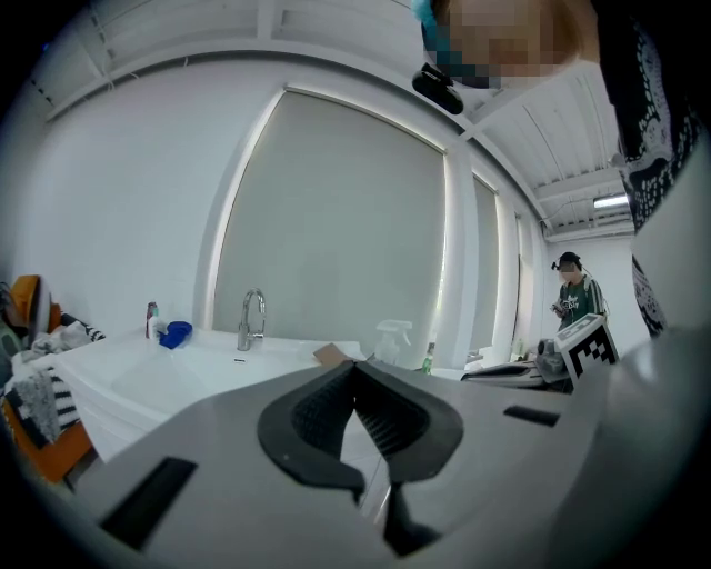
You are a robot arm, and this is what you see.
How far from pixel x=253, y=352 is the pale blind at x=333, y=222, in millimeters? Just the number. 804
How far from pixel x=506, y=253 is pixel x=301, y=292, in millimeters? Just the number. 2322
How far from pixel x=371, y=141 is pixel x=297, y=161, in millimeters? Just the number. 629
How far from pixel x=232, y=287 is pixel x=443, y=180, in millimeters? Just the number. 1899
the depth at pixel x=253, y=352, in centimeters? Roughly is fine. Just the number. 58
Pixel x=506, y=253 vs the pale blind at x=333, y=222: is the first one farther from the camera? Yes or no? yes
